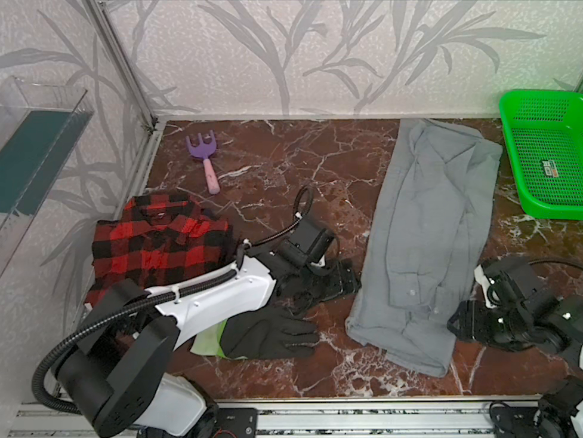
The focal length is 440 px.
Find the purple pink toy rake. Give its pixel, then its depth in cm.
(203, 150), 117.5 cm
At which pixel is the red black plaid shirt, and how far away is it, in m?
(172, 232), 0.927 m
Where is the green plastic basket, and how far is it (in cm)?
(565, 163), 114.4 cm
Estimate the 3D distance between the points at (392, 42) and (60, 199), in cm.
82.8
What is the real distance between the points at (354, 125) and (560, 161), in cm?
55.0
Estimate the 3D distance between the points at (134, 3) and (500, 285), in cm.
96.4
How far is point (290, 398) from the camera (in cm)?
80.0
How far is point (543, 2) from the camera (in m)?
1.020
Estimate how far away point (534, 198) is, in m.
0.963
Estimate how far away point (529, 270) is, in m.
0.645
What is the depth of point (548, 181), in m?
1.104
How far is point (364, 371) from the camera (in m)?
0.828
